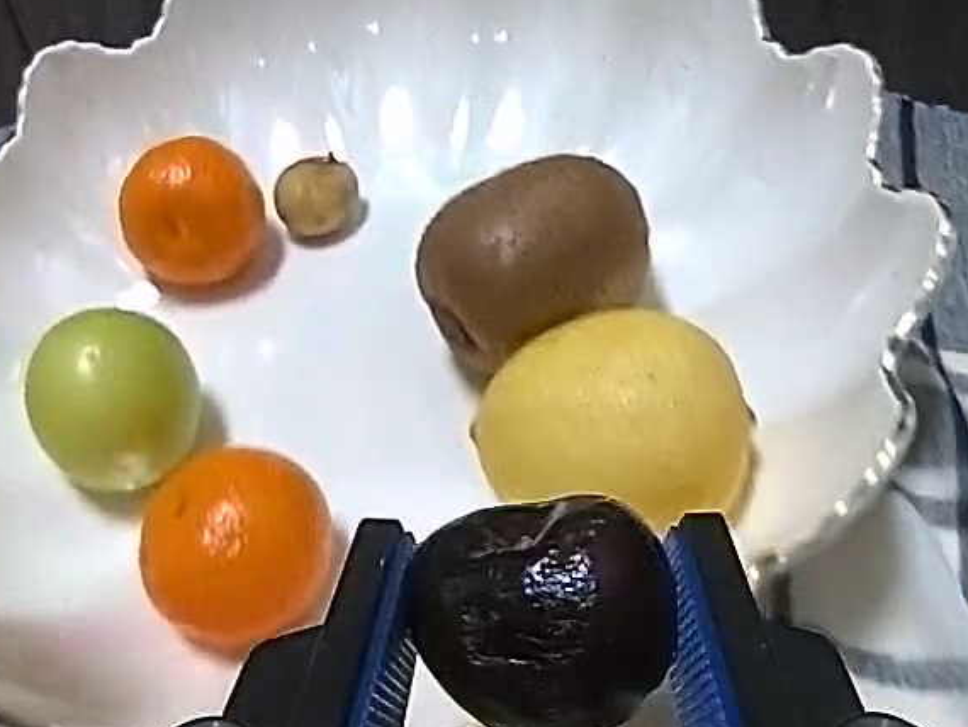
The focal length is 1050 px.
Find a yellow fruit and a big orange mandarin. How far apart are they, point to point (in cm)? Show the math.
Yellow fruit: pixel (620, 403), depth: about 21.6 cm
Big orange mandarin: pixel (185, 202), depth: about 29.6 cm
Offset across the image: about 12.9 cm
Depth offset = 29.6 - 21.6 = 8.0 cm
Distance = sqrt(offset across the image^2 + depth offset^2) = sqrt(12.9^2 + 8.0^2) = 15.2 cm
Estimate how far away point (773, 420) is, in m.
0.247
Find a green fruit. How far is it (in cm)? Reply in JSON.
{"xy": [111, 388], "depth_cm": 24.5}
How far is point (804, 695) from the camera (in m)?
0.084
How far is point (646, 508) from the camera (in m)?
0.216
